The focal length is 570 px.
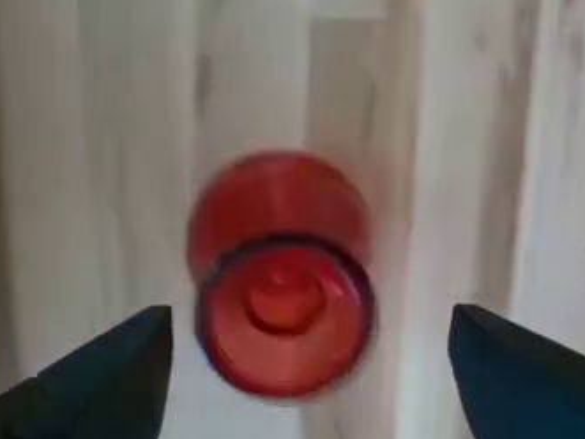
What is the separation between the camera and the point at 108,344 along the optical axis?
83mm

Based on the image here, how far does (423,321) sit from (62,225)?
0.155 metres

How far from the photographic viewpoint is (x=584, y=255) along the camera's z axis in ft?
0.790

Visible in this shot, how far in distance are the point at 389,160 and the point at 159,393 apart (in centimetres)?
15.9

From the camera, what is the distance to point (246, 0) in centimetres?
21.9

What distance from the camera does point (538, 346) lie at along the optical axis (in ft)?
0.294

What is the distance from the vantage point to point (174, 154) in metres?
0.227

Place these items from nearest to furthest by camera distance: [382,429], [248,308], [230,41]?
1. [248,308]
2. [230,41]
3. [382,429]

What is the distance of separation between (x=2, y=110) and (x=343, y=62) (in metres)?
0.135

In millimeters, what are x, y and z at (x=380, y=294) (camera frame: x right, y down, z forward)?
(36, 31, 240)

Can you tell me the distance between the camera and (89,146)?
0.225 m

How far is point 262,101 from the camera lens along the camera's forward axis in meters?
0.225

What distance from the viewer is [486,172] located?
0.234 metres

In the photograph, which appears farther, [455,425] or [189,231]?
[455,425]

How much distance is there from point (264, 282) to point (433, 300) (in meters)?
0.123

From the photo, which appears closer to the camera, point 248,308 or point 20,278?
point 248,308

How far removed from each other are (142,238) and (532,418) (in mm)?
180

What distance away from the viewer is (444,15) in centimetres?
22.3

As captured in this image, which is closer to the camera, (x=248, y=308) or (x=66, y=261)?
(x=248, y=308)

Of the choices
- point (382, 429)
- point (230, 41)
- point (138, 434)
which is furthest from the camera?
point (382, 429)

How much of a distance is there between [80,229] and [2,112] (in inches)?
2.15

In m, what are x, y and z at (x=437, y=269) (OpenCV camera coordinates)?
(0.060, 0.021, 0.239)

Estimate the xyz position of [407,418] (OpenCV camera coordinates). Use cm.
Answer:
(5.0, 8.7, 25.0)
